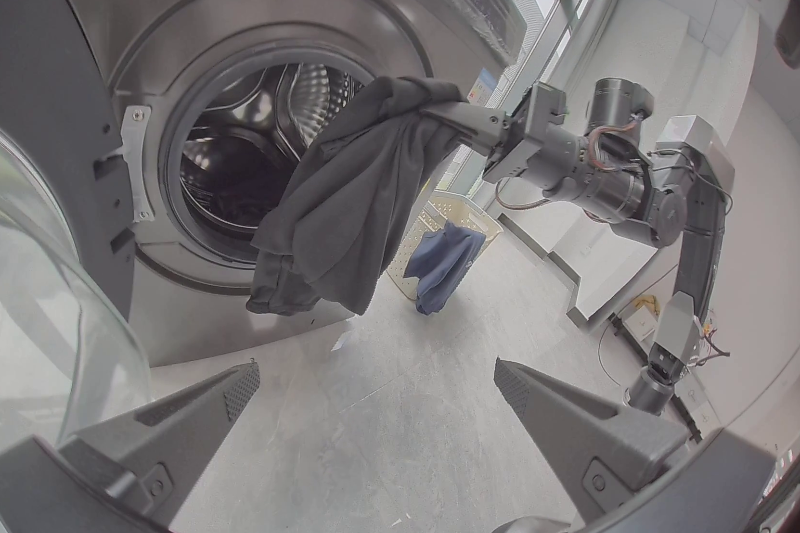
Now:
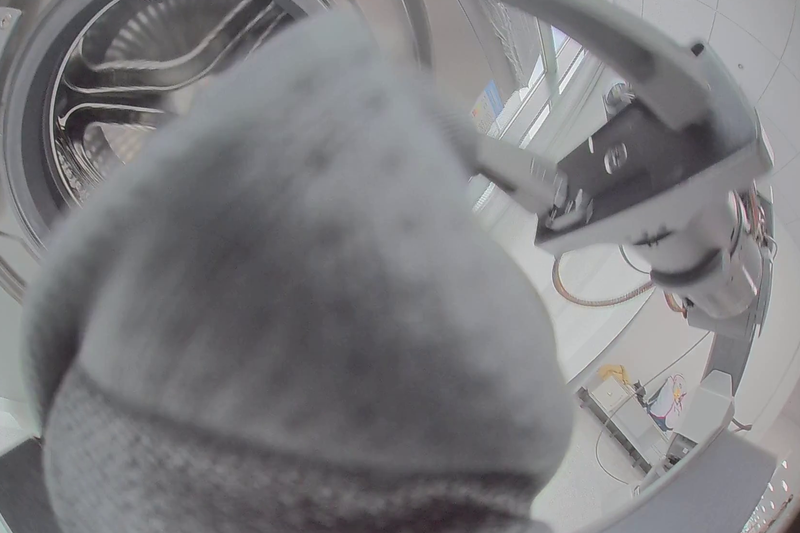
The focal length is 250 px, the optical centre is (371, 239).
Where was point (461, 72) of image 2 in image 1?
[457, 72]
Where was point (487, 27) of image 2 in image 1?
[473, 33]
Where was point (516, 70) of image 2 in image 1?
[502, 55]
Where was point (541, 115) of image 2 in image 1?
[560, 43]
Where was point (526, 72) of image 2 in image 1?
[512, 53]
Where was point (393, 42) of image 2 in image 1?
[404, 70]
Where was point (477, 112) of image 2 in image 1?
[474, 93]
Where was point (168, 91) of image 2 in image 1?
[228, 108]
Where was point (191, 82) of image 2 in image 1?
[244, 101]
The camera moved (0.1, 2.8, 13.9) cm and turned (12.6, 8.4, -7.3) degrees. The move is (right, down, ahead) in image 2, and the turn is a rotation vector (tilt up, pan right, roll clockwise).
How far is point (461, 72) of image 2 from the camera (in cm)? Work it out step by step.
Match in image 1: (457, 72)
Lens distortion: too large to triangulate
Depth ≈ 22.9 cm
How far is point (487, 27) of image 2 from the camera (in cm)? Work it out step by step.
Match in image 1: (473, 33)
Lens distortion: too large to triangulate
Depth ≈ 20.0 cm
